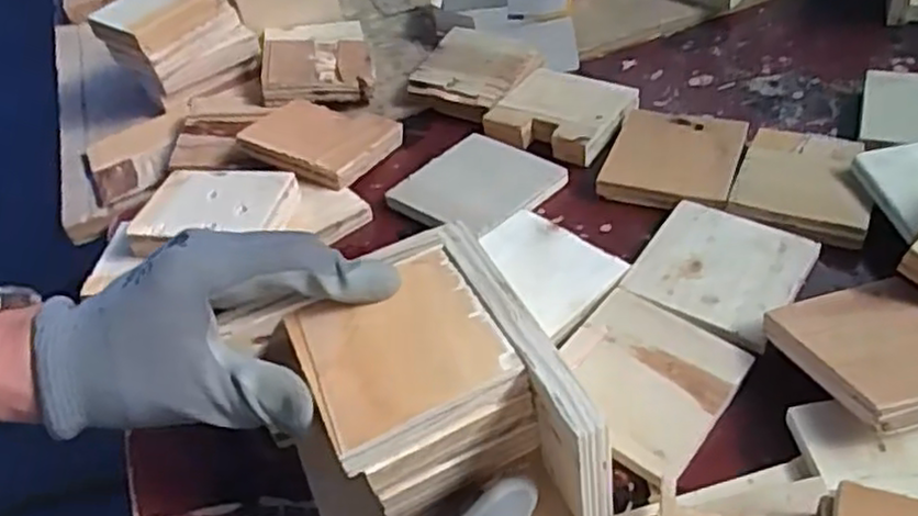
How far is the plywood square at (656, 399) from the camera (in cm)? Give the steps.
Opposite edges: (571, 335), (712, 429)
Physical size ≈ 9.2 cm
Apparent size = sqrt((712 - 571)^2 + (429 - 335)^2) = 169 px
Focal length ≈ 770 px
Distance = focal length * physical size / apparent size = 770 * 9.2 / 169 = 41.9 cm
